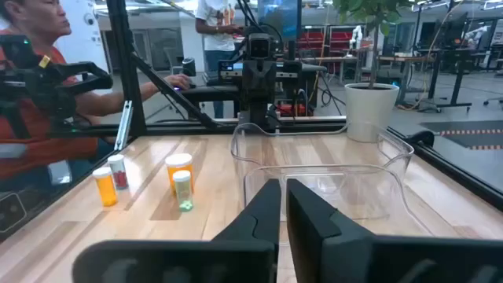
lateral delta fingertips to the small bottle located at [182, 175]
Something like 11.6 centimeters to the left.
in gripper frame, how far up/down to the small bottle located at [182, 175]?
Shift 12.4 centimeters down.
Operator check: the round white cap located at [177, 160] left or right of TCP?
left
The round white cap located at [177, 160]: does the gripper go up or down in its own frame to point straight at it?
Move the gripper down.
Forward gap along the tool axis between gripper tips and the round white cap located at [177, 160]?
Roughly 28.1 centimeters ahead of the tips.
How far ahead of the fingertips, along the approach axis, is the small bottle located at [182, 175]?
The small bottle located at [182, 175]: 24.3 centimeters.
